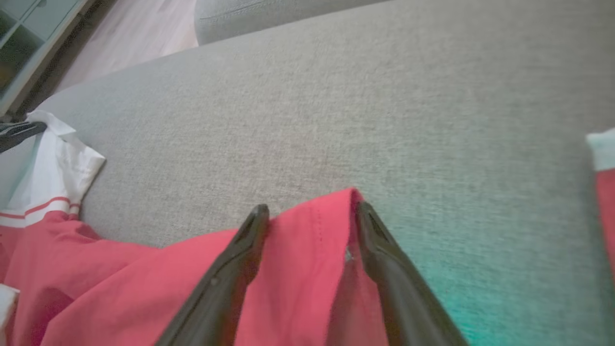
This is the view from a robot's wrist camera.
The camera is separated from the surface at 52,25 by 1415 millimeters.
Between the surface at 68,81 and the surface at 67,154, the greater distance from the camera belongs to the surface at 68,81.
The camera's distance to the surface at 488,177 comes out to 103 millimeters.
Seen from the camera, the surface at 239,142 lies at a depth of 159 millimeters.
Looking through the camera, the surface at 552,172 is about 95 millimeters away.
